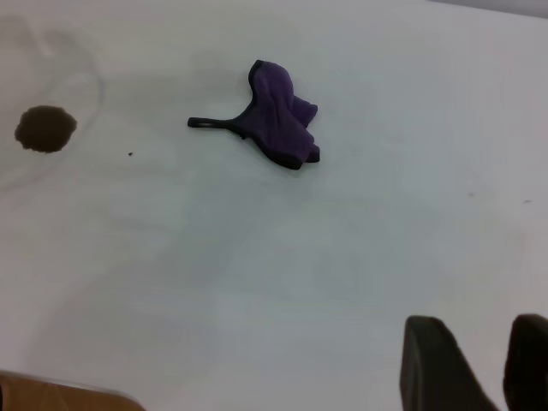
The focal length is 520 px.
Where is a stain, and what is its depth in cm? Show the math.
Pixel: (44, 130)
Edges: (20, 122), (71, 134)
Apparent span = √((71 − 20)² + (134 − 122)²) = 52 px
Actual span ≈ 6.1 cm
Depth = focal length × actual span ÷ apparent span = 520 × 6.1 ÷ 52 = 61.0 cm
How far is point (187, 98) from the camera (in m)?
0.620
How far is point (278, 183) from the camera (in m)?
0.564
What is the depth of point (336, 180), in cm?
57.0
